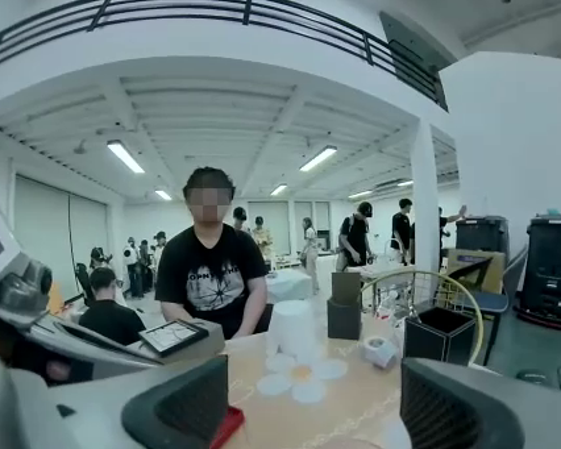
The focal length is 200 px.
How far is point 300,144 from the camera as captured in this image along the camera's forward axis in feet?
10.903

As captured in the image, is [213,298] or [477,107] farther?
[477,107]

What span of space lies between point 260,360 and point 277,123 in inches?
108.17

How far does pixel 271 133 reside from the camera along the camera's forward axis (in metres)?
2.796

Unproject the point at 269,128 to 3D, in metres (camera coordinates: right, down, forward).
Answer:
(-0.186, -1.387, 2.831)

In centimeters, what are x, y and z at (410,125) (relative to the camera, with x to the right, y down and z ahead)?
(165.3, -139.3, 223.0)

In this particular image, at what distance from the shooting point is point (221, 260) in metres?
0.858

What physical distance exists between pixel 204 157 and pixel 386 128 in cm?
305.1

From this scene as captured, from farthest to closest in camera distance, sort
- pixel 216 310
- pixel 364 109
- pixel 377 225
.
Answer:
pixel 377 225
pixel 364 109
pixel 216 310

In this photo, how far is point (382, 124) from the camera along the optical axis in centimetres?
262.3

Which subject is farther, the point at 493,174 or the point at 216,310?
the point at 493,174

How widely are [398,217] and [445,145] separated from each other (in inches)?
61.31

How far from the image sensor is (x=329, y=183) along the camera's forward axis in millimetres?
4950

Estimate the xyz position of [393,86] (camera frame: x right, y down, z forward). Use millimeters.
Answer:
(1227, -1687, 1923)

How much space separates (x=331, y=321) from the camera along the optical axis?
1.433ft

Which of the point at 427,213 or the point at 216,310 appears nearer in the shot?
the point at 216,310

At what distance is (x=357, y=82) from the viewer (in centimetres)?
174.6

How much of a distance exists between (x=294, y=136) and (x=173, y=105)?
1.729 meters

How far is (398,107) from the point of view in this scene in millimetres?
1902

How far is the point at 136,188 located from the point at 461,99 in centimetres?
637.2

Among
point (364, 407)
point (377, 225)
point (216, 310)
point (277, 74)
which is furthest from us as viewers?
point (377, 225)

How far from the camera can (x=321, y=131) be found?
2.935 metres

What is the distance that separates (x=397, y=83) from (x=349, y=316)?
277.2 cm
